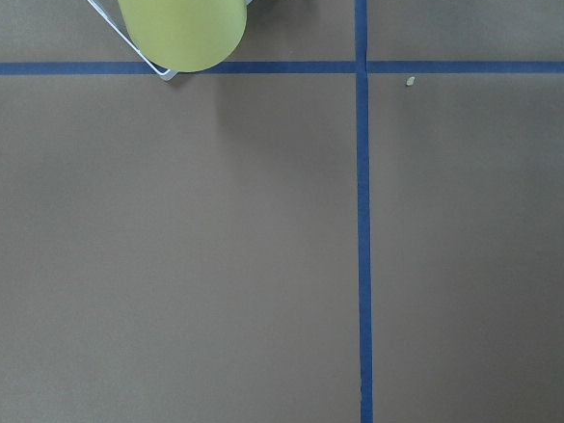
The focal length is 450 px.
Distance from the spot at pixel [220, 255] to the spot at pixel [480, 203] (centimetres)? Around 21.4 centimeters
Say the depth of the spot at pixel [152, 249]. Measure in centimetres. Around 35.4 centimeters
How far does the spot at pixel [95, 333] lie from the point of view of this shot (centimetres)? Around 35.1 centimeters
